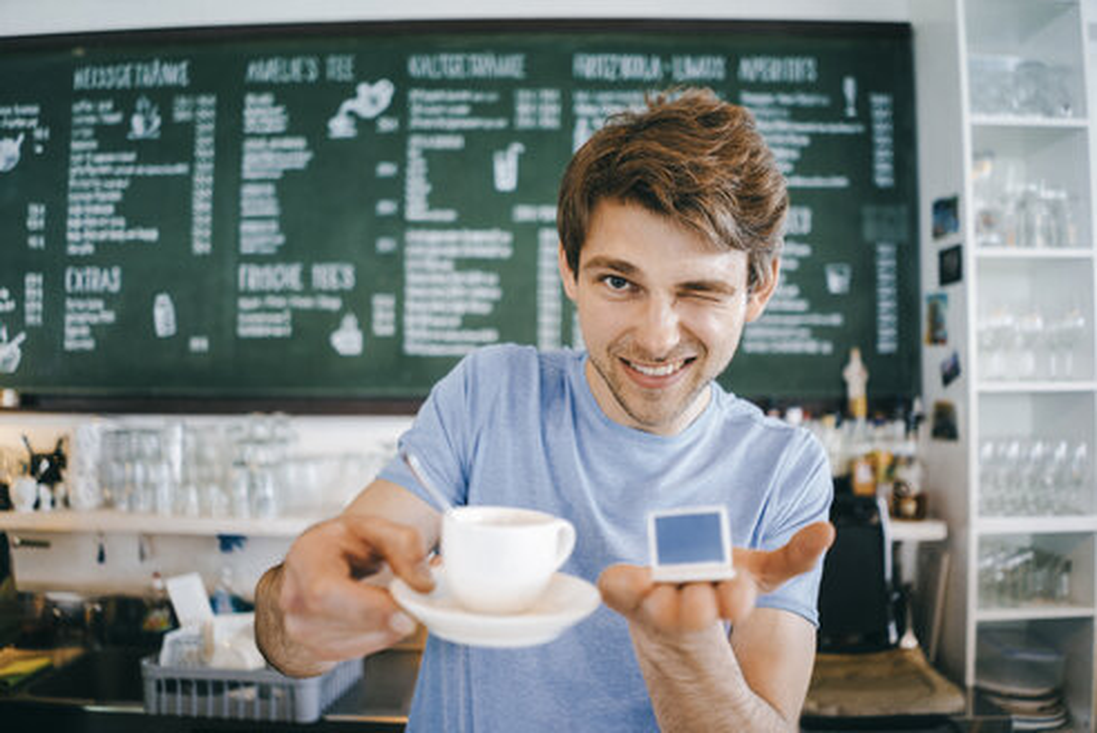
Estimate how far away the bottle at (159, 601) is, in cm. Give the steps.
Opposite edges: (157, 570), (149, 632)
Physical size: about 22.6 cm
Size in pixels = sqrt((157 - 149)^2 + (632 - 570)^2) = 63 px
Focal length: about 640 px
Depth = focal length * physical size / size in pixels = 640 * 22.6 / 63 = 229.6 cm
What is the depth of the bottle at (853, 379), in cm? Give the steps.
Opposite edges: (851, 349), (863, 420)
Physical size: about 27.5 cm
Size in pixels = sqrt((863 - 851)^2 + (420 - 349)^2) = 72 px
Depth = focal length * physical size / size in pixels = 640 * 27.5 / 72 = 244.4 cm
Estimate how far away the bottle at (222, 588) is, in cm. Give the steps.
Opposite edges: (223, 567), (227, 614)
Physical size: about 16.8 cm
Size in pixels = sqrt((227 - 223)^2 + (614 - 567)^2) = 47 px
Depth = focal length * physical size / size in pixels = 640 * 16.8 / 47 = 228.8 cm
